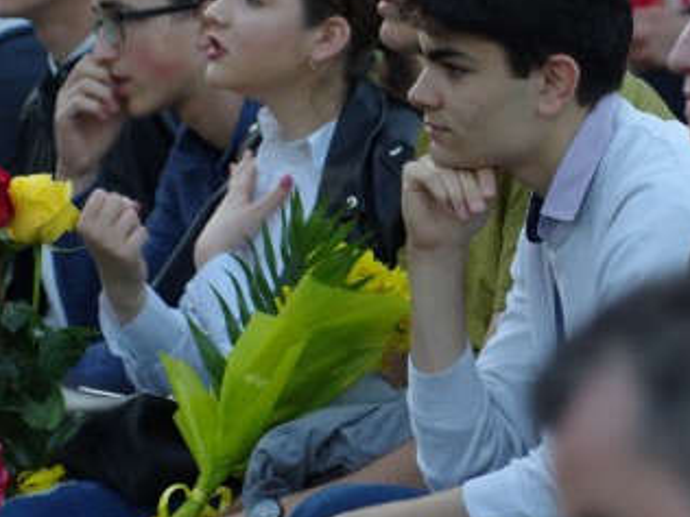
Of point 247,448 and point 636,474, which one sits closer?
point 636,474

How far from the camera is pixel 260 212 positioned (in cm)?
1055

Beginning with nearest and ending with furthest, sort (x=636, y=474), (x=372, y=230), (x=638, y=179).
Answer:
(x=636, y=474)
(x=638, y=179)
(x=372, y=230)

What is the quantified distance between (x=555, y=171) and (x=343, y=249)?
0.78 m

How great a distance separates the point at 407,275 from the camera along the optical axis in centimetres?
964

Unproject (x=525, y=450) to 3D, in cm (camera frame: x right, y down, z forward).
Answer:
(34, 36, 909)

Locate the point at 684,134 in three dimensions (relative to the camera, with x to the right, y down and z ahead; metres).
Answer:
(0.62, -0.23, 8.93)

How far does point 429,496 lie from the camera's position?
27.6 ft

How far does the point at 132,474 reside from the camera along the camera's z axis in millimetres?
10131

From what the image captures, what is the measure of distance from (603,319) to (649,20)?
8333 millimetres

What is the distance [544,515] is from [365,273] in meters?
1.56

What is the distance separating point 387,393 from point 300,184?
36.2 inches

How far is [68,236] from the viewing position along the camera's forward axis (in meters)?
11.8

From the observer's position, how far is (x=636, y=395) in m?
4.33

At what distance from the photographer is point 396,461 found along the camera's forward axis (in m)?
9.36

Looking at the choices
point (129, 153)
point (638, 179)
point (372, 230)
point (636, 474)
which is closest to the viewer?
point (636, 474)

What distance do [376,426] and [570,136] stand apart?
1042 millimetres

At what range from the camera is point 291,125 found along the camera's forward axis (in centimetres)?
1088

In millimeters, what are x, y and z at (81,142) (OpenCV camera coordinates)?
(-647, -285, 12033)

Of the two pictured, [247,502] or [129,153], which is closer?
[247,502]

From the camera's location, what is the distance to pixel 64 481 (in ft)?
34.6

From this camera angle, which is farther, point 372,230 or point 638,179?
point 372,230

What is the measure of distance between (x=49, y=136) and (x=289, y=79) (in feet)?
5.66
